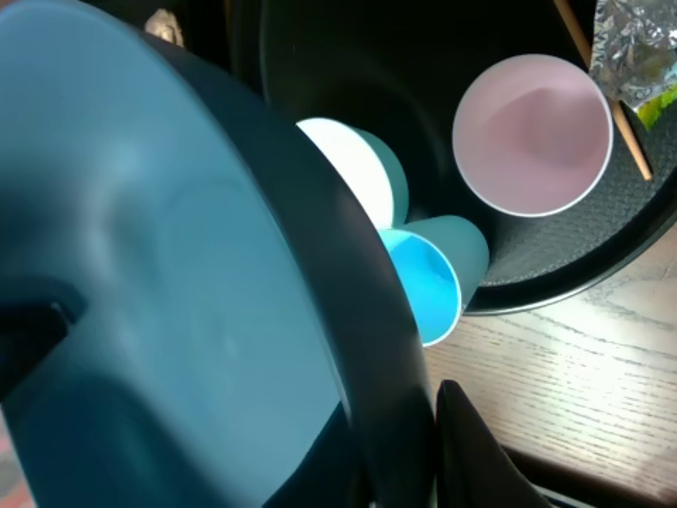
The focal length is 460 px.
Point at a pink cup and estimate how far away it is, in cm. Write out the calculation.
Position in the image: (504, 161)
Endpoints: (533, 55), (533, 216)
Size in the image = 216 - 55 = 161 px
Actual size ≈ 7.5 cm
Depth = focal length * actual size / size in the image = 460 * 7.5 / 161 = 21.4 cm
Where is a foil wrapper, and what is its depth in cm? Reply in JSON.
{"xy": [642, 27], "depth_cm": 22.8}
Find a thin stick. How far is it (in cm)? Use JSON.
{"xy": [629, 134], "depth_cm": 26.7}
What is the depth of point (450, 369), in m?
0.391
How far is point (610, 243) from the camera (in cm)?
29.1
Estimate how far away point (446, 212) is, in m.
0.344
